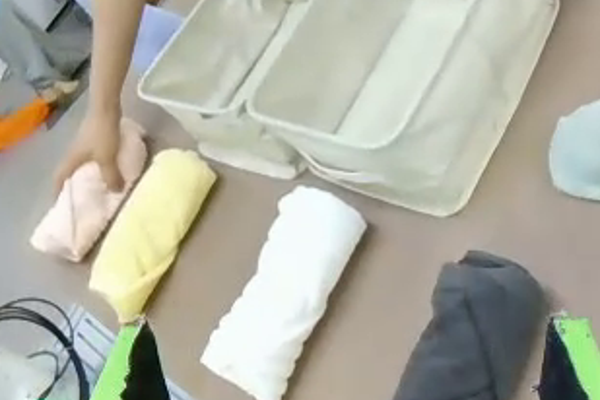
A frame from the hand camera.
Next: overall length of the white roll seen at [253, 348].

0.206 m

